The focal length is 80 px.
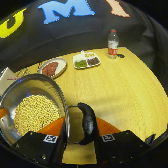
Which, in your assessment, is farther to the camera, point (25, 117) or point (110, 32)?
point (110, 32)

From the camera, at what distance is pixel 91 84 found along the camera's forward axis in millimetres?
341

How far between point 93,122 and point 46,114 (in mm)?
129

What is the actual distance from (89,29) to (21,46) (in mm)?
536

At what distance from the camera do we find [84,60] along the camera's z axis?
1.438 ft

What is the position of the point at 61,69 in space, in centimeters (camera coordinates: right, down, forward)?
(-12.2, -8.9, 39.1)

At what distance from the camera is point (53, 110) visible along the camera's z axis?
0.170m

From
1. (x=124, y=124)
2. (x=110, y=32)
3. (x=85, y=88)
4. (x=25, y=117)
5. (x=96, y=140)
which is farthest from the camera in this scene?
(x=110, y=32)

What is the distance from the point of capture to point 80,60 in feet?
1.471

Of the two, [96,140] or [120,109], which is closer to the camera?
[96,140]

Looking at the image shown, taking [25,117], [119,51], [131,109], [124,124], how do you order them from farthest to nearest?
[119,51], [131,109], [124,124], [25,117]

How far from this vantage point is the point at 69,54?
546 millimetres

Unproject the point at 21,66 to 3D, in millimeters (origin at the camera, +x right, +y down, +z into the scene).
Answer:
(-591, -196, 511)

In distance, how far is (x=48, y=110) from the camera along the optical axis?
17.0 centimetres

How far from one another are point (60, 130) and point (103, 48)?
63.7cm

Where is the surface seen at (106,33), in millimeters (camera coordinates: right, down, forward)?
(177, -419, 415)

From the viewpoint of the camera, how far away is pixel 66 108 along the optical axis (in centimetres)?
11.0

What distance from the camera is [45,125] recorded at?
0.470 feet

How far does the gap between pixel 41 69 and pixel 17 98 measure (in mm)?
322

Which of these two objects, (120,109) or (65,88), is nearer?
(120,109)

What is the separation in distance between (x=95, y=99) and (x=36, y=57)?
58.5 cm

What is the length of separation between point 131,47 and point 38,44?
0.784 metres

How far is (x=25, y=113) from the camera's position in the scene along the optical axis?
16.3 centimetres
